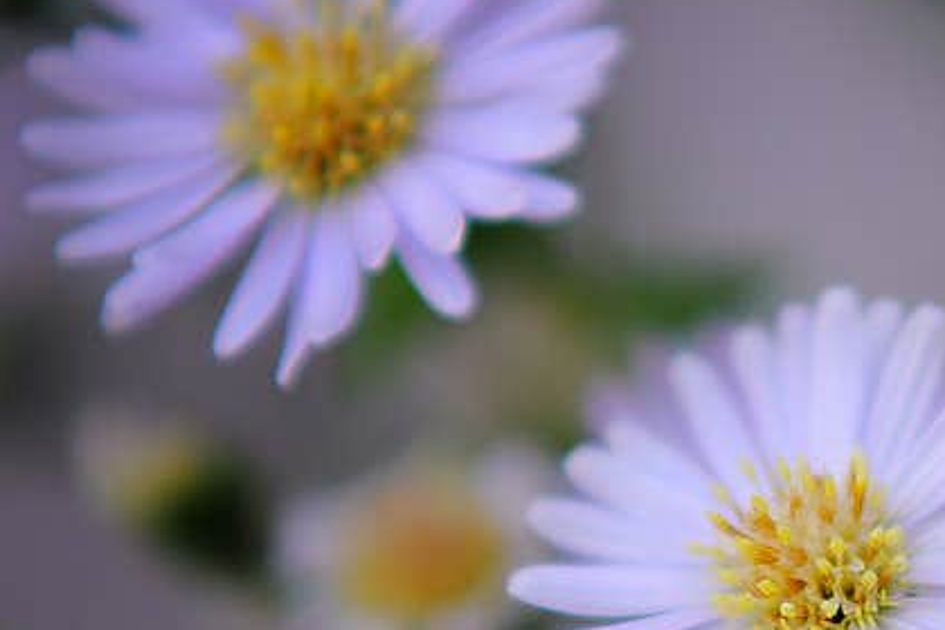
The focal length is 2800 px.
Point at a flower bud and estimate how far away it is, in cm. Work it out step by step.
Pixel: (174, 491)
Edge pixels: (79, 430), (264, 550)
Apparent span = √((264 - 79)² + (550 - 430)²) = 221 px
Actual span ≈ 1.2 cm
Distance = focal length × actual span / apparent span = 2800 × 1.2 / 221 = 15.2 cm
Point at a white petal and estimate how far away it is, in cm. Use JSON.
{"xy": [608, 588], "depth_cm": 11.2}
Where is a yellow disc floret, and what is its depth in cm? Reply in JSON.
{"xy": [327, 100], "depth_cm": 12.0}
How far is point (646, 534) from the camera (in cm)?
11.4
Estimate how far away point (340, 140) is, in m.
0.12
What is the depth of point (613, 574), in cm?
11.3
